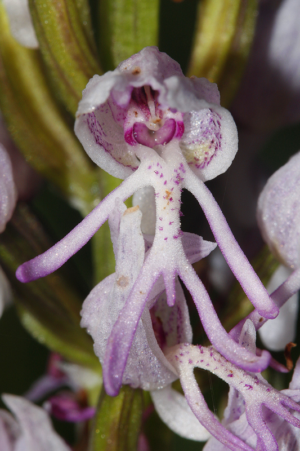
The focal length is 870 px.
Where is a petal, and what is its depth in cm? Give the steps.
Pixel: (111, 305)
Edge pixels: (115, 209), (137, 387)
Apparent span = sqrt((137 - 115)**2 + (387 - 209)**2) = 179 px
Actual span ~ 1.2 cm
Distance = focal length * actual span / apparent span = 870 * 1.2 / 179 = 5.8 cm
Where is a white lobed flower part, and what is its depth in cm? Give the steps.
Pixel: (165, 160)
Edge pixels: (117, 391), (143, 50)
Apparent span = sqrt((143 - 117)**2 + (391 - 50)**2) = 342 px
Actual span ~ 2.2 cm
Distance = focal length * actual span / apparent span = 870 * 2.2 / 342 = 5.6 cm
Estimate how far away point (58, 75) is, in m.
0.06
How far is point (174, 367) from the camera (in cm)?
5.9
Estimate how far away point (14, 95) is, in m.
0.07
